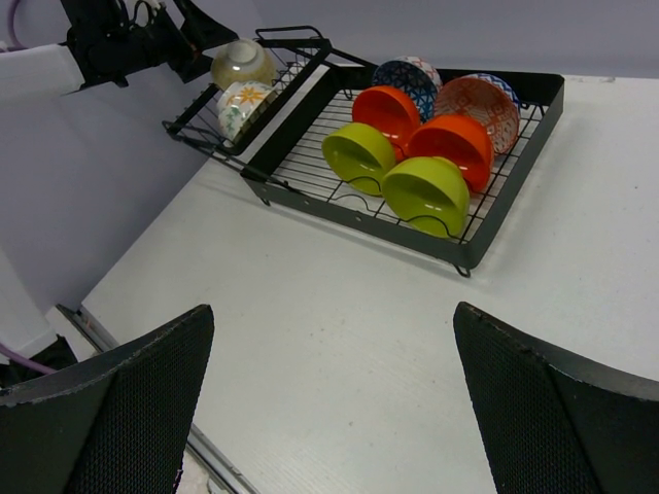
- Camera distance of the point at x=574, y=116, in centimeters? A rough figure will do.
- About 55 centimeters.
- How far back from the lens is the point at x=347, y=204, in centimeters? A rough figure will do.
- That's 61 centimeters.
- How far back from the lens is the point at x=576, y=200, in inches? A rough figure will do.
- The point at x=576, y=200 sits about 19 inches away.
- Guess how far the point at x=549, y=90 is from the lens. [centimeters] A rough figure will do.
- Maybe 52 centimeters.
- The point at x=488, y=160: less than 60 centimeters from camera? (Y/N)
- Y.
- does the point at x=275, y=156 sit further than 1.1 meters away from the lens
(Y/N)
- N.
